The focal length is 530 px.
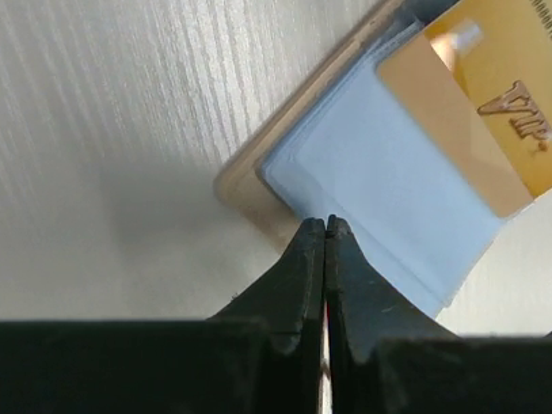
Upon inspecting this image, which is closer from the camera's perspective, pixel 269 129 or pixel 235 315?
pixel 235 315

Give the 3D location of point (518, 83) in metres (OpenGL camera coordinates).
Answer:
(0.075, 0.038, -0.155)

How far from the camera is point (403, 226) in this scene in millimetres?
171

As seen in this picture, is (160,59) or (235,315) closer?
(235,315)

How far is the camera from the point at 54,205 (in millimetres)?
127

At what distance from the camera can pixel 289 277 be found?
0.10 m

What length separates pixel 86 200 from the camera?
13.0cm

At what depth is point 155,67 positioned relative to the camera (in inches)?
5.00

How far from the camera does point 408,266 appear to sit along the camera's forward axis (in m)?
0.18

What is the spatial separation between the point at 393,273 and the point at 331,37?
0.261 feet

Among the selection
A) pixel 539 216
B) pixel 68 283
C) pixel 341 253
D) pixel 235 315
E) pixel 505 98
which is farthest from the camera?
pixel 539 216

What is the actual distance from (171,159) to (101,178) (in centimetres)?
1.7

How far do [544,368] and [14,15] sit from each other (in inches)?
4.60

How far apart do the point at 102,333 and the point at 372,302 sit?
5.9cm

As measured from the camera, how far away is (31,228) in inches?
4.97

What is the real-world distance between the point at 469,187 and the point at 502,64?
43 mm

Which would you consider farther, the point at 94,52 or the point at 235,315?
the point at 94,52

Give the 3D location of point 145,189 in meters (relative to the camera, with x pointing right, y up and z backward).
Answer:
(-0.032, 0.005, -0.136)

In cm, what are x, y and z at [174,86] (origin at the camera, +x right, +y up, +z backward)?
(-2.5, 3.0, -13.1)

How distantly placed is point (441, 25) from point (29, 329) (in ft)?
0.46

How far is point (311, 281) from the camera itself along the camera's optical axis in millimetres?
98

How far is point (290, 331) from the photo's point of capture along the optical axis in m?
0.07

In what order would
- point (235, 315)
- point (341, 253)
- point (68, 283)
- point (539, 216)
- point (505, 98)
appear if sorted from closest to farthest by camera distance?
point (235, 315) → point (341, 253) → point (68, 283) → point (505, 98) → point (539, 216)
